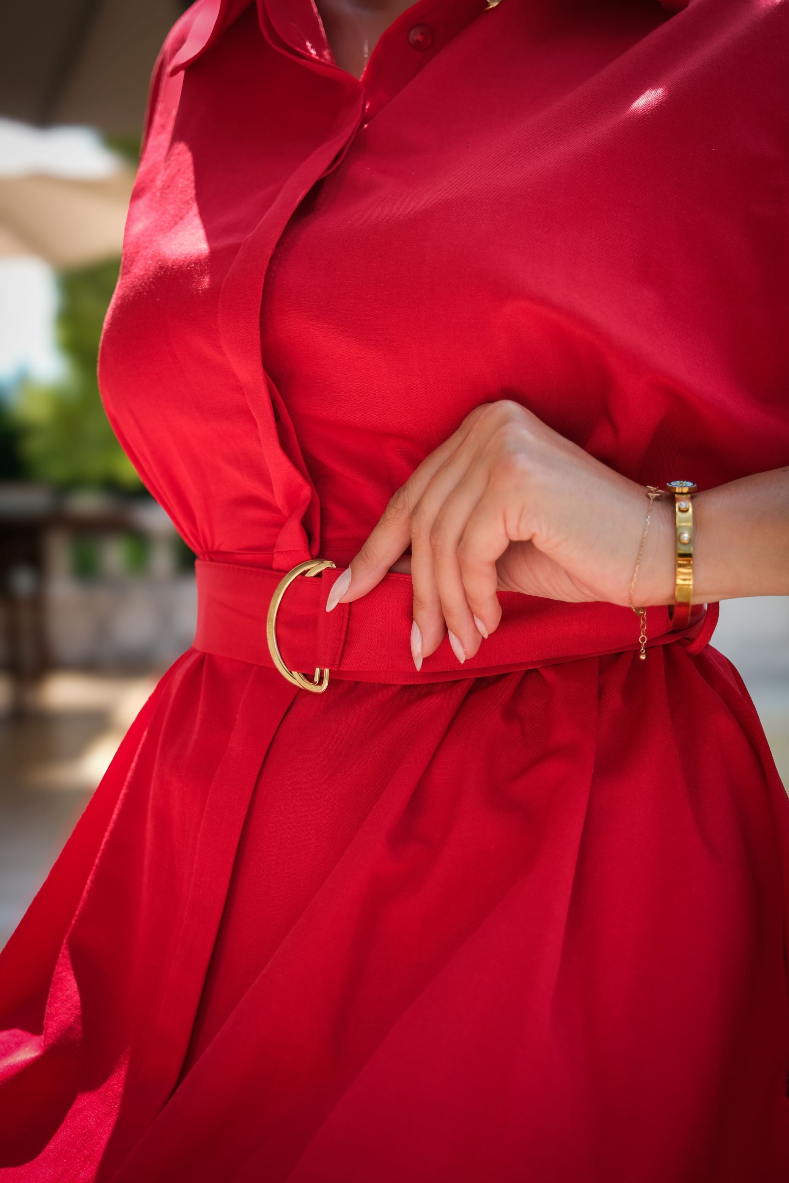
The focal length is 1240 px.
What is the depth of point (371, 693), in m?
0.545
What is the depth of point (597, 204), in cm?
49.9
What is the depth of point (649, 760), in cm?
50.2
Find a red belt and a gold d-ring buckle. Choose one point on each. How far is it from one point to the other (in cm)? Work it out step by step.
Red belt: at (389, 627), depth ≈ 53.8 cm
Gold d-ring buckle: at (272, 627), depth ≈ 53.9 cm
Gap across the image ≈ 5.1 cm
Depth gap = 53.9 - 53.8 = 0.1 cm
Distance = √(gap across the image² + depth gap²) = √(5.1² + 0.1²) = 5.1 cm
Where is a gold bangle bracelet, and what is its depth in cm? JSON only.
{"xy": [682, 553], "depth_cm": 48.8}
